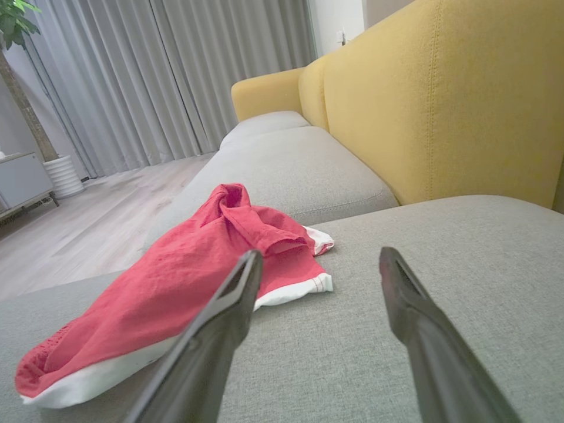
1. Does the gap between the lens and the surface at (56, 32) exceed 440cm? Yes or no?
No.
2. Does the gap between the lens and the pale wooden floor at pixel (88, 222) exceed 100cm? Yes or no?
Yes.
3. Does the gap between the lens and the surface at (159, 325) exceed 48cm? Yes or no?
No.
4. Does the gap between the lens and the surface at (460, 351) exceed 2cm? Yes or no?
Yes.
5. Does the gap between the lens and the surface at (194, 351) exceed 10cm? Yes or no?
No.
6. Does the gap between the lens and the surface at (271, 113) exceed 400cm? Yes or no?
No.
